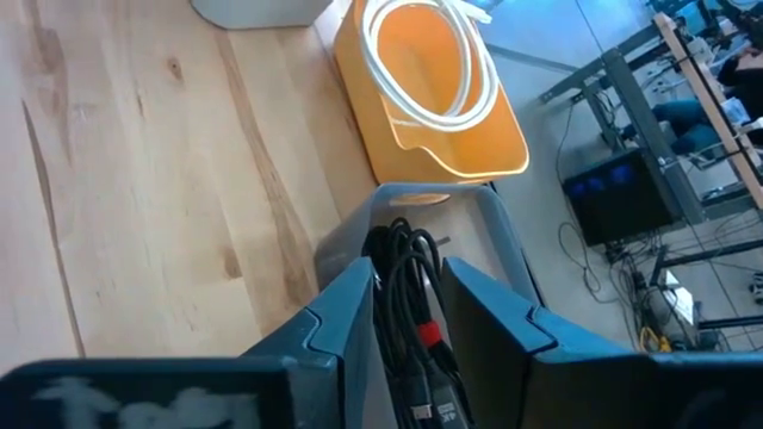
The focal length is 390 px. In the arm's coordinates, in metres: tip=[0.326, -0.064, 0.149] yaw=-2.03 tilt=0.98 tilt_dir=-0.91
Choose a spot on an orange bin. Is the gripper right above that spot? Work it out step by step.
Orange bin: pixel (417, 154)
Going straight down, the gripper lands at: (245, 351)
Offset right in the image: about 0.086 m
Offset up in the image: about 0.141 m
Image right, in the arm's axes = (cos(yaw), sin(yaw)) = (cos(-2.03), sin(-2.03)) = (-0.443, -0.896)
Image up, in the arm's axes = (-sin(yaw), cos(yaw)) = (0.896, -0.443)
Move = offset right * image right + offset up * image up = 0.086 * (-0.443, -0.896) + 0.141 * (0.896, -0.443) = (0.088, -0.140) m
Target = tip + move = (0.326, -0.064) + (0.088, -0.140) = (0.414, -0.204) m
Distance to move = sqrt(0.088^2 + (-0.140)^2) = 0.165 m
Lined up (within 0.02 m)? 0.165 >= 0.02, so no
